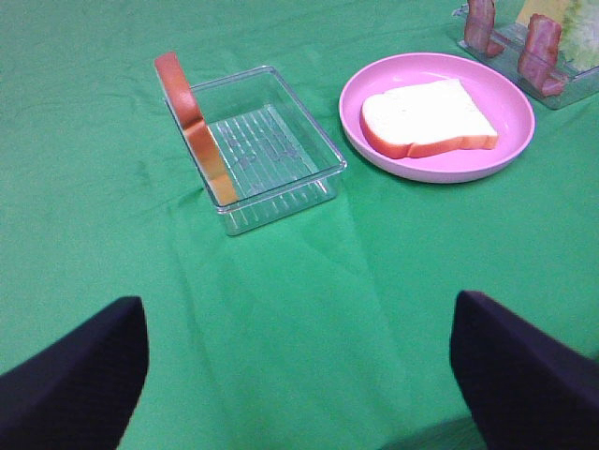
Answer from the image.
width of the bread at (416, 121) less than 8.6cm?
A. Yes B. No
Answer: B
Which side of the image would the bacon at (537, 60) move toward on its way to the bread, the left or the right?
A. right B. left
Answer: B
i want the plate at (500, 100) where the bacon at (537, 60) is. how far left/right, up/down and forward/back in camera terms?
A. left by 4.3cm, up by 4.7cm and forward by 0.0cm B. right by 4.3cm, down by 4.7cm and forward by 0.0cm C. left by 4.3cm, down by 4.7cm and forward by 0.0cm D. right by 4.3cm, up by 4.7cm and forward by 0.0cm
Answer: D
